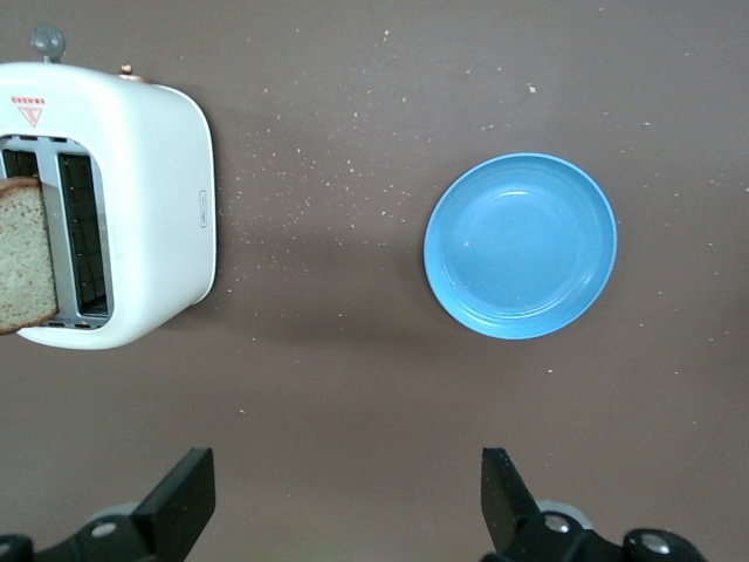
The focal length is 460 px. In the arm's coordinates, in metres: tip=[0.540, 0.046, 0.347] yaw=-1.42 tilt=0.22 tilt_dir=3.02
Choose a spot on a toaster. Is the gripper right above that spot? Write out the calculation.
Toaster: at (153, 198)
Where the gripper would land: (387, 245)
Offset right in the picture ≈ -0.181 m
Offset up in the picture ≈ 0.071 m
Picture right, in the arm's axes = (cos(yaw), sin(yaw)) = (cos(-1.42), sin(-1.42)) = (0.150, -0.989)
Picture up, in the arm's axes = (-sin(yaw), cos(yaw)) = (0.989, 0.150)
Move = offset right · picture right + offset up · picture up = -0.181 · (0.150, -0.989) + 0.071 · (0.989, 0.150) = (0.043, 0.190) m
Target = tip + move = (0.540, 0.046) + (0.043, 0.190) = (0.583, 0.236) m
Length of the move = √(0.043² + 0.190²) = 0.195 m
Lined up (within 0.02 m)? 0.195 ≥ 0.02, so no
